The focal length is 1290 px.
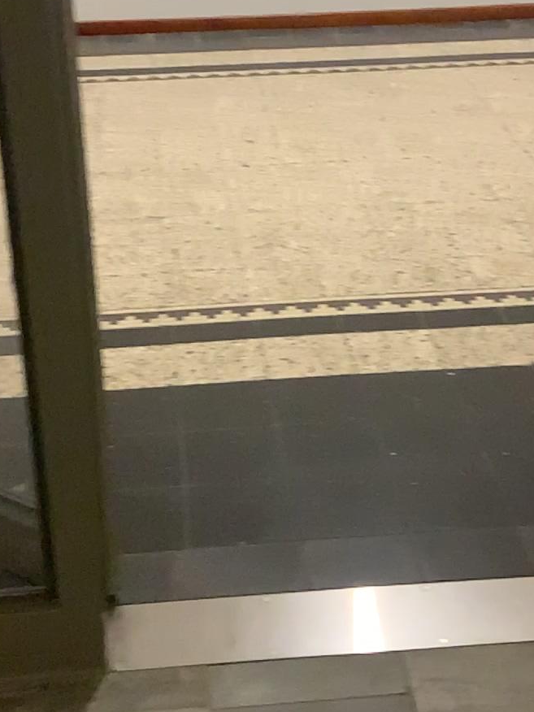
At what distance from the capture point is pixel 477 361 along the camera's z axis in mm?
2959

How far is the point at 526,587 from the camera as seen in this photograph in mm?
2235

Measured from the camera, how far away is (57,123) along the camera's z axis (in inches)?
68.8

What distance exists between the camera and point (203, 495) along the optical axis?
2488mm

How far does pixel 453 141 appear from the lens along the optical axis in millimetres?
4297

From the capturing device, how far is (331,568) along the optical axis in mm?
2292

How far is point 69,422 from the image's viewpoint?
1.94 metres

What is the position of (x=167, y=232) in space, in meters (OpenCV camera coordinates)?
(-0.28, -0.34, 3.61)

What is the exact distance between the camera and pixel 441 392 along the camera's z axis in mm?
2840

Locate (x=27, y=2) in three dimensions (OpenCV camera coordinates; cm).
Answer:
(-30, -44, 160)

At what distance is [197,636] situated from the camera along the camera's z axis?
84.1 inches

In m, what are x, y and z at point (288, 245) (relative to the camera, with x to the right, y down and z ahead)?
(0.06, -0.30, 3.54)
